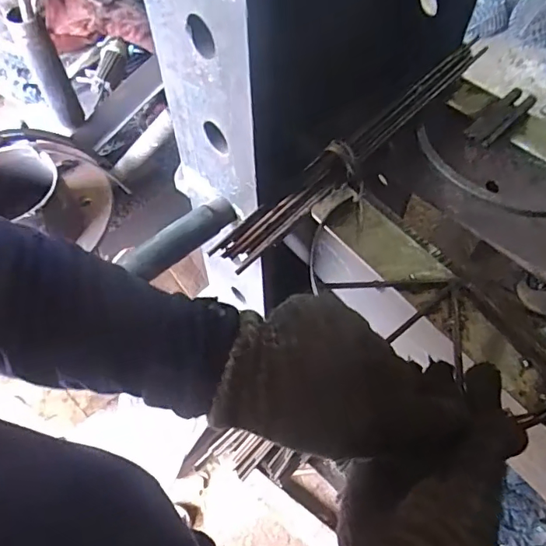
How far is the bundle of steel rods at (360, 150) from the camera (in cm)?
48.2
